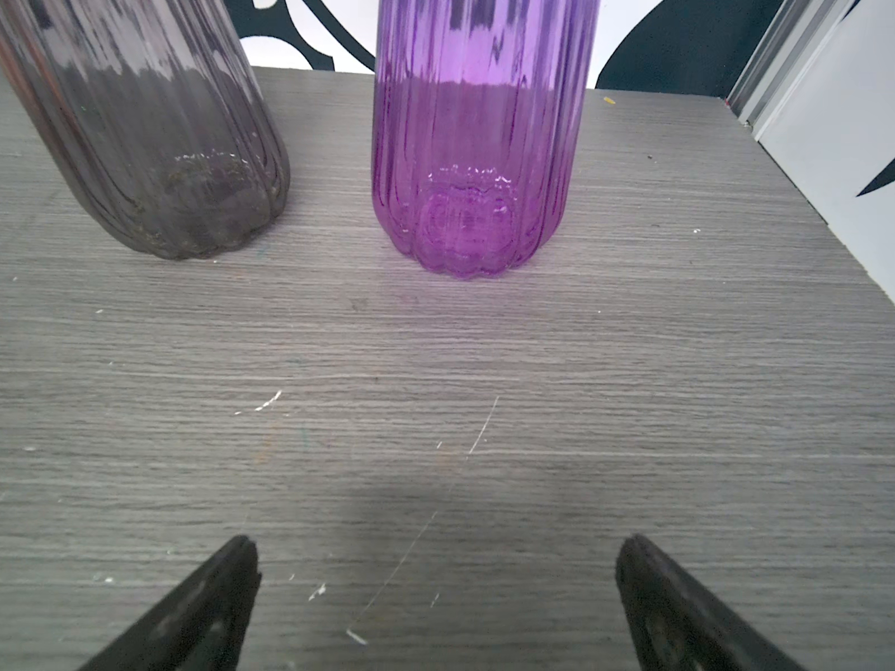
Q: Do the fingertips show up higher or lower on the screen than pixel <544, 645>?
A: In the picture, the fingertips appear higher than pixel <544, 645>.
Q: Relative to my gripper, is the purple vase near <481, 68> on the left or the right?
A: Right, that's it.
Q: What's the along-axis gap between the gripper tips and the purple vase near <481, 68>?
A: 10 cm in the pointing direction.
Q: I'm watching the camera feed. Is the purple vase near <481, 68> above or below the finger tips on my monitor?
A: The purple vase near <481, 68> appears above the finger tips in the image.
